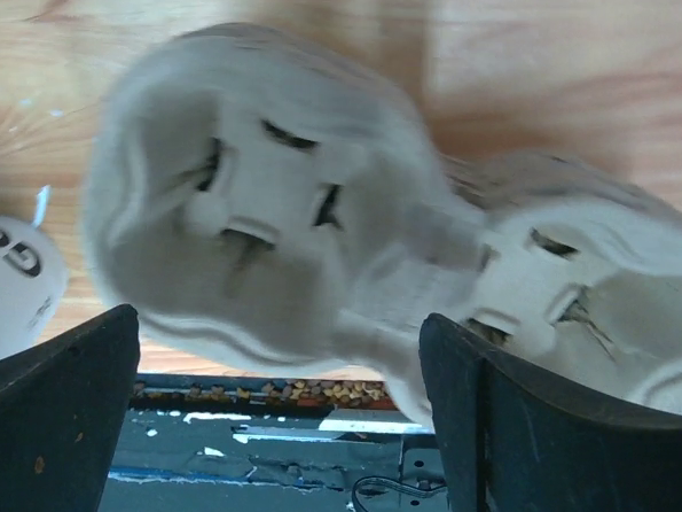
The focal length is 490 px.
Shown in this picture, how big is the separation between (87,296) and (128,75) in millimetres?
185

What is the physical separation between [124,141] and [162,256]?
55mm

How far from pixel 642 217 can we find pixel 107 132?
152 millimetres

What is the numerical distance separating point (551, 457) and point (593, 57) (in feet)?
0.596

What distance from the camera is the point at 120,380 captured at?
0.127 meters

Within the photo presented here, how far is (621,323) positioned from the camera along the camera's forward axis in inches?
7.58

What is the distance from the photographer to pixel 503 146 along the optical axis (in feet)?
0.723

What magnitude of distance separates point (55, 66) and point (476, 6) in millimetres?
179

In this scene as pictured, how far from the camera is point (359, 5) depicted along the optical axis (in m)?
0.193

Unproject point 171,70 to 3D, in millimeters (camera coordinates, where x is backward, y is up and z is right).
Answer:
(-123, 48, -44)

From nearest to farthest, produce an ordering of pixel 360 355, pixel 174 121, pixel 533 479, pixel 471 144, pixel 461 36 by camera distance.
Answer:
pixel 533 479
pixel 174 121
pixel 360 355
pixel 461 36
pixel 471 144

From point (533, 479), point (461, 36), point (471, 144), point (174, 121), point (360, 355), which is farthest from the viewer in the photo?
point (471, 144)

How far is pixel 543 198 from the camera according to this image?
14.7cm

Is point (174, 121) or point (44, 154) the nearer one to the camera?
point (174, 121)

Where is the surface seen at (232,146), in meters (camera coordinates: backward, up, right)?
(-0.176, 0.040, -0.040)

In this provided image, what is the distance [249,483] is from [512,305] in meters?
0.234

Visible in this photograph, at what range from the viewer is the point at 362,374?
291mm

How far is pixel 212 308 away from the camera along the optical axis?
170 mm

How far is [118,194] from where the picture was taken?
140mm

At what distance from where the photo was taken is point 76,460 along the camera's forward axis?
101mm

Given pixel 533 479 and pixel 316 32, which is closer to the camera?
pixel 533 479

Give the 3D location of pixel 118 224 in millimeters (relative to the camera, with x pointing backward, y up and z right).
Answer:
(-146, 10, -69)

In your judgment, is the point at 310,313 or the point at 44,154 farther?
the point at 44,154
